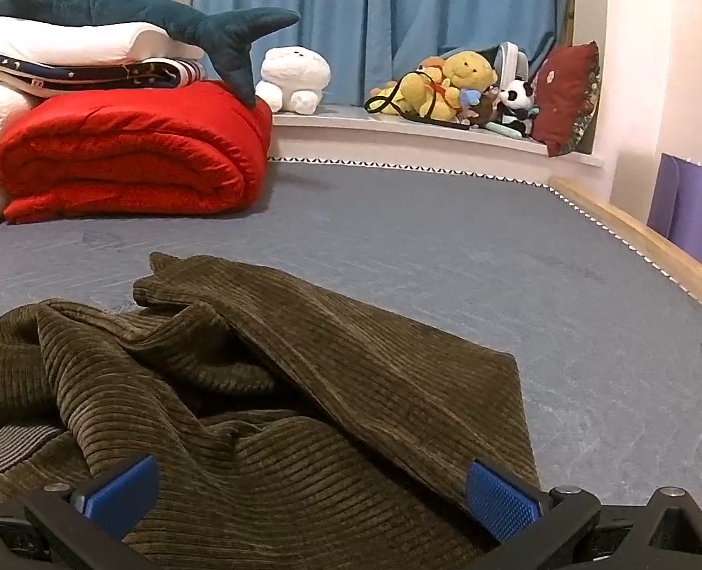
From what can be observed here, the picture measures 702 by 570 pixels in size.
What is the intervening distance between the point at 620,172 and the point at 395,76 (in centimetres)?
97.2

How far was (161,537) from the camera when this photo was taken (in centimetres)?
23.3

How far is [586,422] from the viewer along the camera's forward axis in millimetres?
399

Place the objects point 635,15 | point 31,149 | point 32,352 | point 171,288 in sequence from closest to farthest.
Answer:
point 32,352 < point 171,288 < point 31,149 < point 635,15

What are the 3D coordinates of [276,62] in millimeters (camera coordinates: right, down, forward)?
(-215, -692, 1341)

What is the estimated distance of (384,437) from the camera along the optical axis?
29.7 cm

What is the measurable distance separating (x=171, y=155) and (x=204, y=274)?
453 millimetres

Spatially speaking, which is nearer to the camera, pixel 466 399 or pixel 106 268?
pixel 466 399

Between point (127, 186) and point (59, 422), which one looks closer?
point (59, 422)

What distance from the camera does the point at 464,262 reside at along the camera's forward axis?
0.741m

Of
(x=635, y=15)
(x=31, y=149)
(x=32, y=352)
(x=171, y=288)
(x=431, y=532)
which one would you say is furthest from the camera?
(x=635, y=15)

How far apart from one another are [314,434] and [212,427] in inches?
2.91

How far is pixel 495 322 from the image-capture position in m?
0.571

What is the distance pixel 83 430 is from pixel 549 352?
0.475 metres

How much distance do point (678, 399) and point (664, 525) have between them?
0.489 metres

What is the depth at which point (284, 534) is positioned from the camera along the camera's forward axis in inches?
10.02

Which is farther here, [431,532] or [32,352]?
[32,352]

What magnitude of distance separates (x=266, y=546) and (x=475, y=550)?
128 millimetres

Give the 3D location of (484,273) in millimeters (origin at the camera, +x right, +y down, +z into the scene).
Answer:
(204, -21, 709)

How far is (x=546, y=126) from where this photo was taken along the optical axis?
1365mm

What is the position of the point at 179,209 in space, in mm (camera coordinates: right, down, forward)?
(-330, -154, 878)

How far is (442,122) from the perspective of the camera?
1.400 metres

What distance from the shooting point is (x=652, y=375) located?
1.578ft
